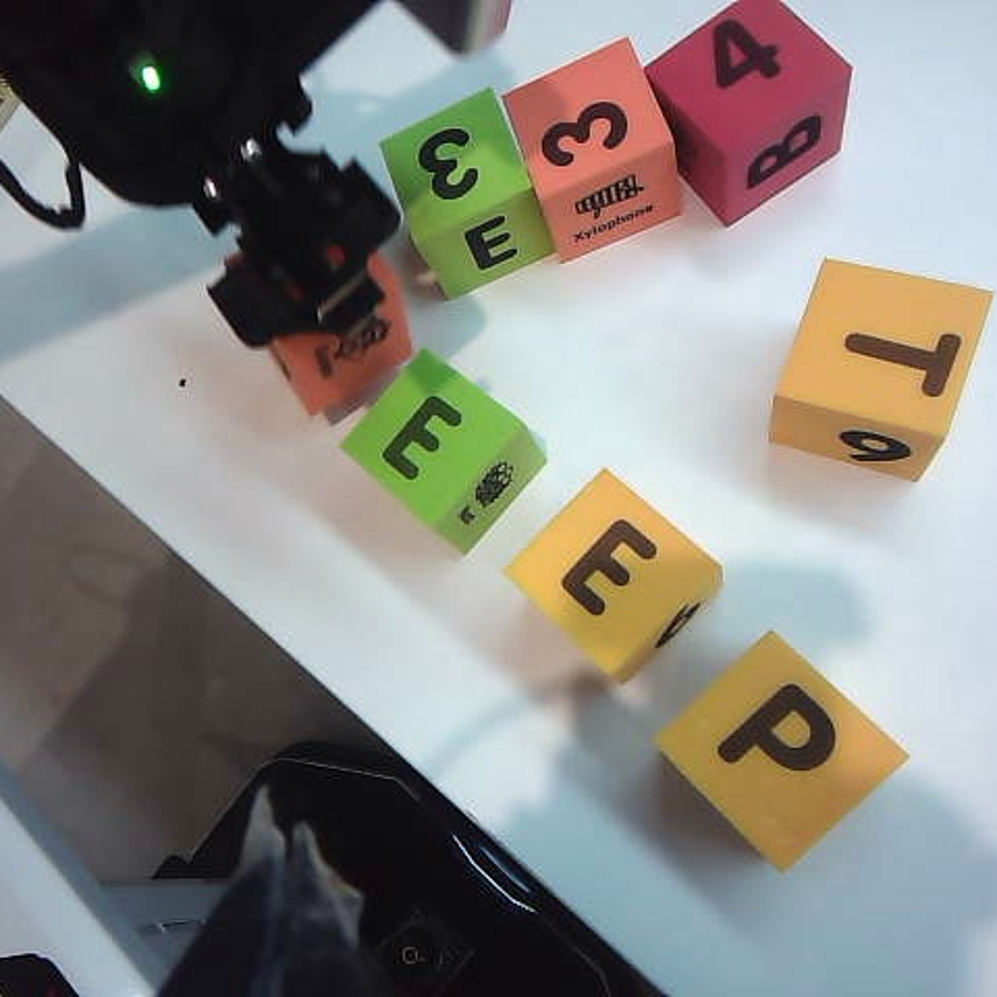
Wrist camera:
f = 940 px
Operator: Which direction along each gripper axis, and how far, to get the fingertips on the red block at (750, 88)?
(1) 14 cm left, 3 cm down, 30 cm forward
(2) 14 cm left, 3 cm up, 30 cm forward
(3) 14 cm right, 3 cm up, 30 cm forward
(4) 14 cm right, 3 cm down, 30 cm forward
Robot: (3) 14 cm right, 3 cm up, 30 cm forward
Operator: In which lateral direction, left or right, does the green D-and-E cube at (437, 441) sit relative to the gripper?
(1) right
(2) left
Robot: (1) right
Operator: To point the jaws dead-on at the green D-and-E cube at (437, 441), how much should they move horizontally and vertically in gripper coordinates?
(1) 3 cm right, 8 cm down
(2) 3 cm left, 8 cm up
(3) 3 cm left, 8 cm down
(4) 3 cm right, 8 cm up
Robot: (1) 3 cm right, 8 cm down
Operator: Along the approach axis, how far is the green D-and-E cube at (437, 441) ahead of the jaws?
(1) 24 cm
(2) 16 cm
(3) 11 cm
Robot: (1) 24 cm
